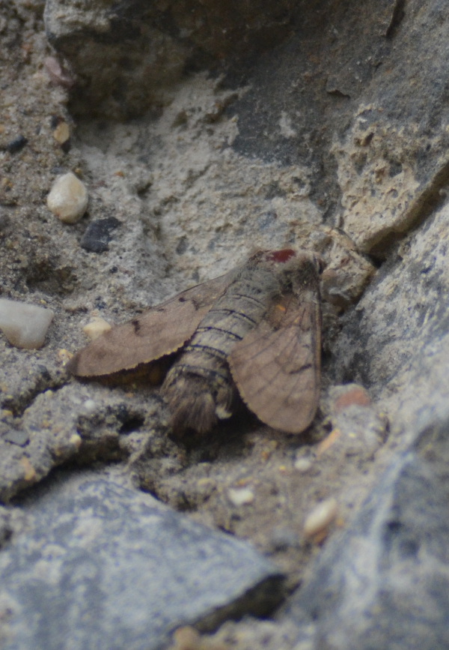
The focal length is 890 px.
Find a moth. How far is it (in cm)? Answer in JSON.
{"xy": [228, 345], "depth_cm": 9.8}
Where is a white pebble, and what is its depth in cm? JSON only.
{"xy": [68, 198], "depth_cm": 11.2}
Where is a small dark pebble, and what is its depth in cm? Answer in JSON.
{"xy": [99, 235], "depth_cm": 11.3}
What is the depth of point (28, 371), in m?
0.10
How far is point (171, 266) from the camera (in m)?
0.12
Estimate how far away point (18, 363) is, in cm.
9.8
